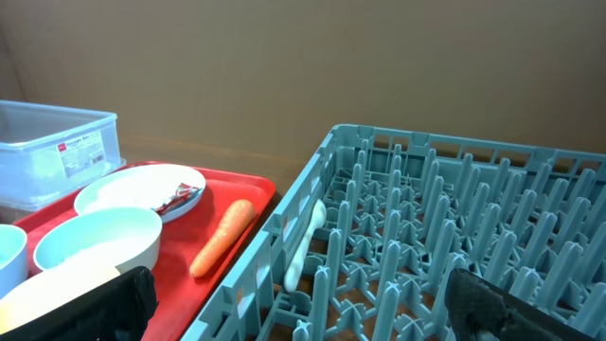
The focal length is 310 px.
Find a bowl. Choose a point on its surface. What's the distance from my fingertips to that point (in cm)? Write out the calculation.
Where the fingertips would meet: at (299, 282), depth ≈ 9.5 cm
Bowl: at (110, 236), depth ≈ 37.6 cm
Forward = object depth - fingertip depth = 37.6 - 9.5 = 28.1 cm
Right of the fingertips ≈ -23.4 cm
Down from the fingertips ≈ 4.7 cm
Total distance = sqrt(forward^2 + right^2 + down^2) = sqrt(28.1^2 + (-23.4)^2 + 4.7^2) = 36.9 cm
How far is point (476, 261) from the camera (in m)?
0.36
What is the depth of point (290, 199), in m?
0.32
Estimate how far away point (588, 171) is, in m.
0.44
